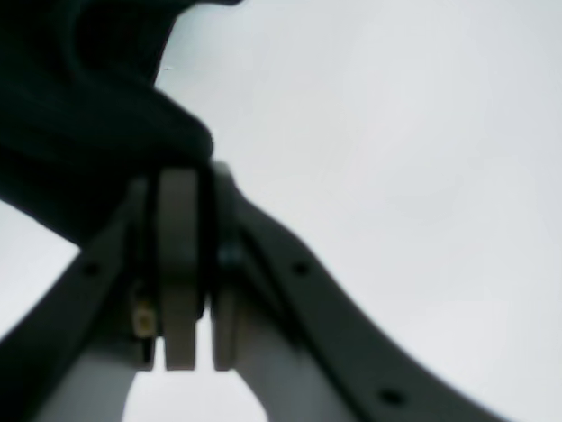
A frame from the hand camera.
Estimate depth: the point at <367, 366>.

Close to 6.4 cm.

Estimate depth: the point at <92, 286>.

Close to 7.5 cm.

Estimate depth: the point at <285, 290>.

Close to 7.9 cm.

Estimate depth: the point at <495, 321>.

Close to 32.4 cm.

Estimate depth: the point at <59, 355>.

Close to 5.9 cm.

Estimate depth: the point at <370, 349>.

Close to 6.8 cm.

